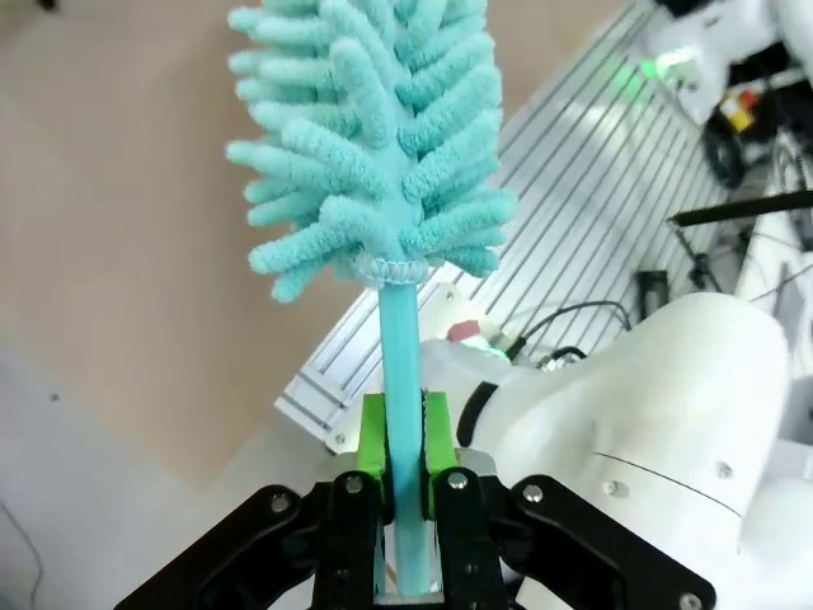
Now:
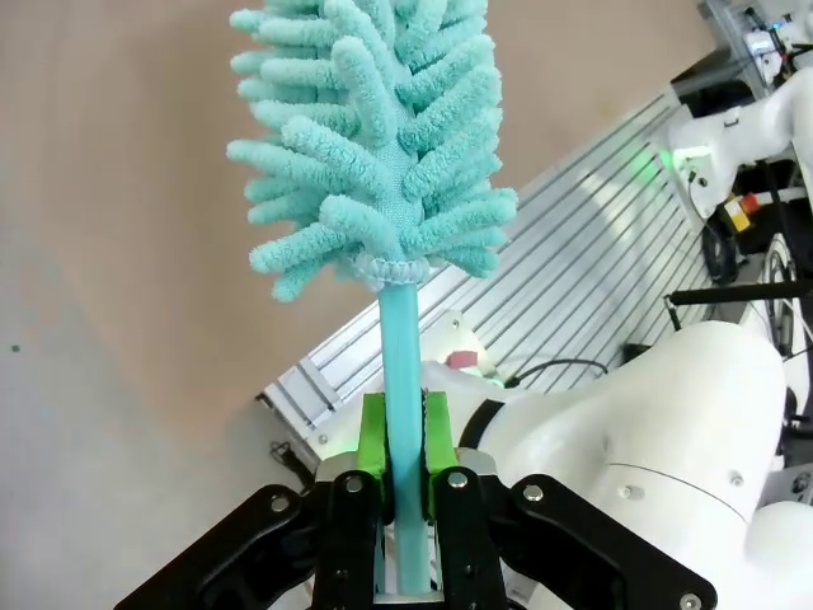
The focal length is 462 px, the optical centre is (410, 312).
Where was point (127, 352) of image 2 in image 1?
[127, 419]
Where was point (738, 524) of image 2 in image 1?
[731, 518]
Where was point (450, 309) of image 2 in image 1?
[443, 280]
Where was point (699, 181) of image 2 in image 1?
[688, 87]
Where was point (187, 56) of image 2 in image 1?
[103, 120]
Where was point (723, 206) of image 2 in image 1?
[719, 107]
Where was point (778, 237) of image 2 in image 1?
[781, 130]
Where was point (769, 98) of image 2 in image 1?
out of view
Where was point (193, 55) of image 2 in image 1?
[109, 116]
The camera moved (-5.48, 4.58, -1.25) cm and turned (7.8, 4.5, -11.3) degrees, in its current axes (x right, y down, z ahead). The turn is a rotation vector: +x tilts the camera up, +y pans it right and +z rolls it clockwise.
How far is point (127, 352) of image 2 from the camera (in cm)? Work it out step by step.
In image 1: (127, 419)
Lens distortion: too large to triangulate
Depth by eye ≈ 28.7 cm
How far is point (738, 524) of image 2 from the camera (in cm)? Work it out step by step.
In image 1: (731, 518)
Lens distortion: too large to triangulate
Depth by eye ≈ 19.6 cm
